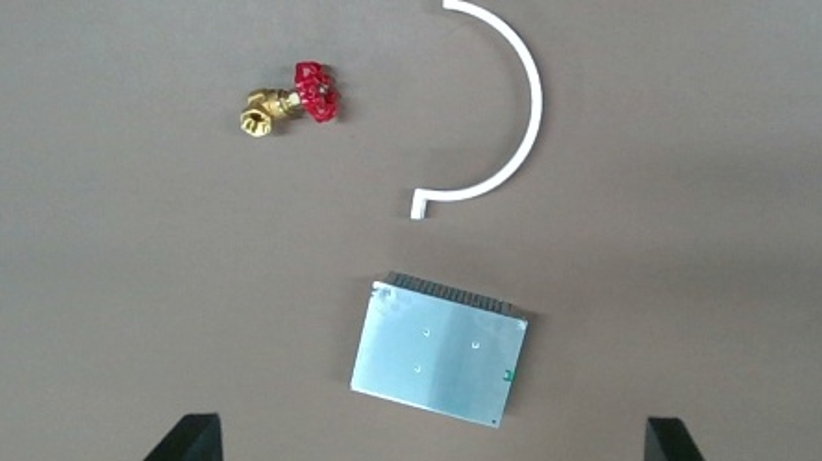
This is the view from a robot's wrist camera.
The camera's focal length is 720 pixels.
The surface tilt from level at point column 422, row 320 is 1°.
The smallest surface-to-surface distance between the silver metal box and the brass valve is 13.8 cm.
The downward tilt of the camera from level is 75°.
